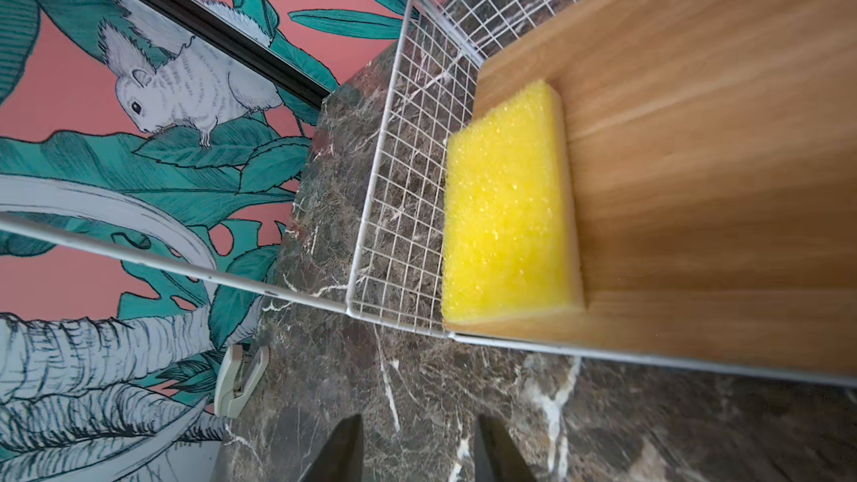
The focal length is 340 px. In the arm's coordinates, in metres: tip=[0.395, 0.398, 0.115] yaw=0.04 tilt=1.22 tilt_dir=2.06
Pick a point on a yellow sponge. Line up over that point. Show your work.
Yellow sponge: pixel (511, 245)
Spot straight below the gripper: (575, 442)
Error right in the image ≈ 0.006 m, after correcting for the viewing angle (in raw pixels, the point is left of the landing spot)
Error up in the image ≈ 0.076 m
Image right, in the arm's axes = (cos(yaw), sin(yaw)) = (cos(0.04), sin(0.04)) = (0.999, 0.040)
Image up, in the arm's axes = (-sin(yaw), cos(yaw)) = (-0.040, 0.999)
Move = error right × image right + error up × image up = 0.006 × (0.999, 0.040) + 0.076 × (-0.040, 0.999) = (0.003, 0.076) m
Target = tip + move = (0.395, 0.398) + (0.003, 0.076) = (0.398, 0.474) m
Length of the move = √(0.003² + 0.076²) = 0.076 m
Lined up already (within 0.02 m)? 0.076 ≥ 0.02, so no
